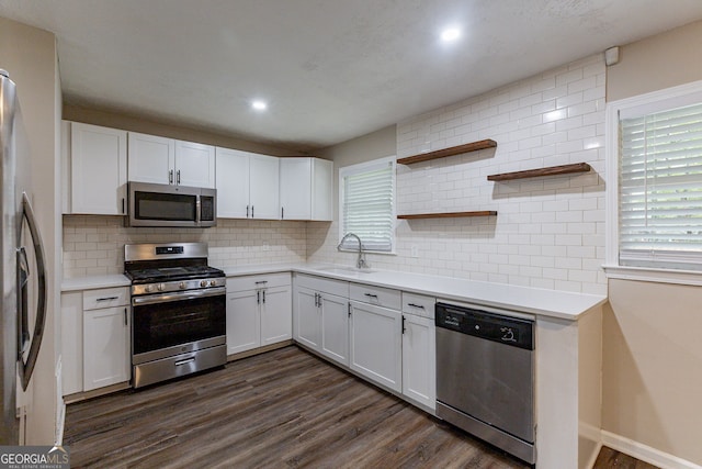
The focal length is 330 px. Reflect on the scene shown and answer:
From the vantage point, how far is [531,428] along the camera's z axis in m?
1.88

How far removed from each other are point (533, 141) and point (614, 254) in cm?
94

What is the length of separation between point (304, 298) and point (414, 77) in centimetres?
250

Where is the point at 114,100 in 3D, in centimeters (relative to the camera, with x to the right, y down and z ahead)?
(-208, -117, 288)

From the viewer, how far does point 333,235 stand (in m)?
4.30

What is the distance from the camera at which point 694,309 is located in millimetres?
1821

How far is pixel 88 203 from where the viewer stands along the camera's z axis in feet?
9.42

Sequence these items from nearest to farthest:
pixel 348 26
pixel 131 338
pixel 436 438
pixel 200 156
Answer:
pixel 348 26
pixel 436 438
pixel 131 338
pixel 200 156

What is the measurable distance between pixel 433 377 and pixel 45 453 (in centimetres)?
217

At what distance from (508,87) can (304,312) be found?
9.62 ft

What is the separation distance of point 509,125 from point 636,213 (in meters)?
1.04

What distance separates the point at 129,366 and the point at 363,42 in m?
3.15

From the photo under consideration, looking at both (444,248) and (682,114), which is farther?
(444,248)

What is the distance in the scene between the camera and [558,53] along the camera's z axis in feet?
6.95

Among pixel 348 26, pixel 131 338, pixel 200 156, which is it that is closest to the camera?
pixel 348 26

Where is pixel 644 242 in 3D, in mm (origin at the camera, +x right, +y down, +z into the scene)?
(1776, 46, 1987)

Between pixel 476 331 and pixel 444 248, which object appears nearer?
pixel 476 331

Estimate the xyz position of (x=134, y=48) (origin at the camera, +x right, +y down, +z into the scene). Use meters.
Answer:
(-1.37, -1.17, 2.08)

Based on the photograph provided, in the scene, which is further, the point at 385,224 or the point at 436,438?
the point at 385,224

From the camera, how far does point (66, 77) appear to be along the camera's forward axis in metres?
2.46

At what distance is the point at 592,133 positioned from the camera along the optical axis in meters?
2.15

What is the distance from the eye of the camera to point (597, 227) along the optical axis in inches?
83.7

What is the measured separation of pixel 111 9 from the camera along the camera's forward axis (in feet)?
5.61
